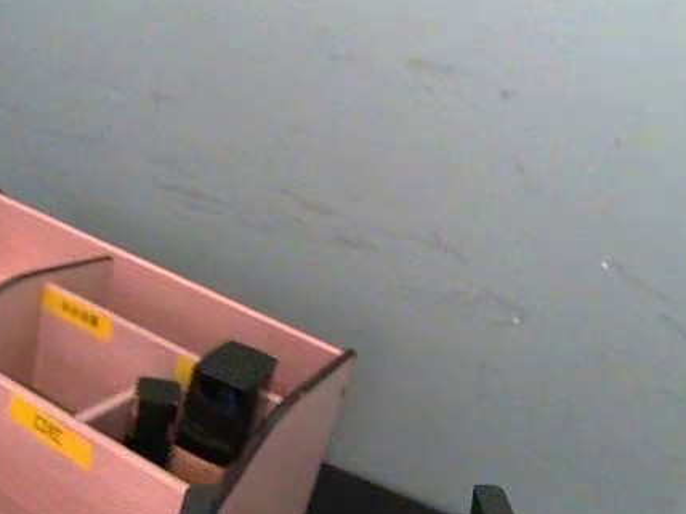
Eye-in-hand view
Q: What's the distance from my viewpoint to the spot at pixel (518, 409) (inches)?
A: approximately 16.7 in
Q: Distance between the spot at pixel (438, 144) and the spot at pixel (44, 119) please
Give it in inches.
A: approximately 11.8 in
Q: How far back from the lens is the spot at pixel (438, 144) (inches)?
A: approximately 15.8 in
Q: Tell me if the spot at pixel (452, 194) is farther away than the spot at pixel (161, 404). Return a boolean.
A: true
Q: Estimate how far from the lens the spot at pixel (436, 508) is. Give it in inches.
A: approximately 18.0 in
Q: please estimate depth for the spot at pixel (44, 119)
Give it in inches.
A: approximately 18.8 in
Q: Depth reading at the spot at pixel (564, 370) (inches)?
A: approximately 16.2 in
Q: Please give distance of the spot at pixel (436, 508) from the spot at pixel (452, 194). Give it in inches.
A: approximately 9.1 in
